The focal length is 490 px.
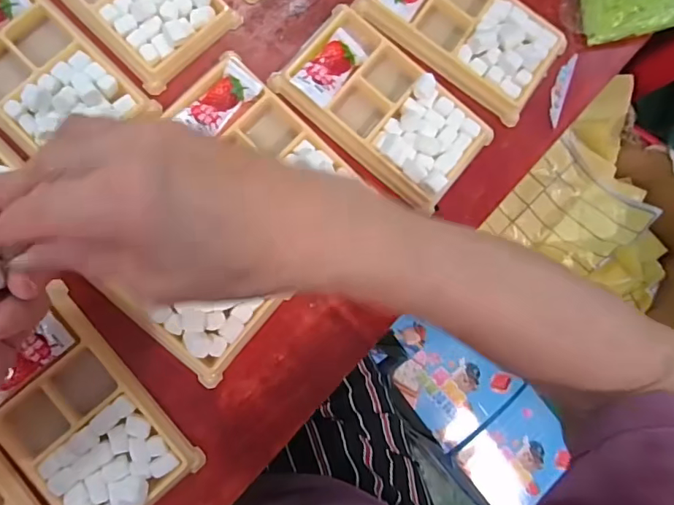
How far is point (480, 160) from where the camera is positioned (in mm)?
354

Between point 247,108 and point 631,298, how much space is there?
34.94 inches

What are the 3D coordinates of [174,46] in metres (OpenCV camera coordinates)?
(-0.104, -0.132, 0.299)

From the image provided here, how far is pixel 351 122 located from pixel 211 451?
0.23 m

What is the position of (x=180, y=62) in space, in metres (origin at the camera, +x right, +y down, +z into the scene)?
(-0.102, -0.123, 0.303)

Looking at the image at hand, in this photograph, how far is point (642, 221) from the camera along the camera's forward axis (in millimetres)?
933

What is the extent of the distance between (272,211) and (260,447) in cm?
18.0

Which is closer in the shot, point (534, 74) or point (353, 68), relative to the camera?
point (353, 68)

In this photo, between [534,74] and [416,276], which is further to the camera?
[534,74]

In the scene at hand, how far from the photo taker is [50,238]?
172 millimetres

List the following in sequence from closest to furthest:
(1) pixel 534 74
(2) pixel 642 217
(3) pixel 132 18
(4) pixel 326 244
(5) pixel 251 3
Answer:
1. (4) pixel 326 244
2. (3) pixel 132 18
3. (5) pixel 251 3
4. (1) pixel 534 74
5. (2) pixel 642 217

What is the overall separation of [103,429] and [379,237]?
7.55 inches

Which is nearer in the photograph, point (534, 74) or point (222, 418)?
point (222, 418)

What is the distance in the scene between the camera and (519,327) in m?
0.24

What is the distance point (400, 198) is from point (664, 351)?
0.525 feet

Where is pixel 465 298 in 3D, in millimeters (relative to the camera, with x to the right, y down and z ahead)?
(54, 20, 227)

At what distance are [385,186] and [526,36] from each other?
14.9cm

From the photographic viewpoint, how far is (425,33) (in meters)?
0.35

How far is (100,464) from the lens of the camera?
10.30 inches

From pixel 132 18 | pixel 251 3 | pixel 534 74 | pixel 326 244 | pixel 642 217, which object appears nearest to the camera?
pixel 326 244

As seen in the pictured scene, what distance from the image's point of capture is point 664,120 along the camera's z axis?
140.0 cm

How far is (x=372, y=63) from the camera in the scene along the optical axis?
1.088 feet

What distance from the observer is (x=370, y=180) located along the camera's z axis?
335mm
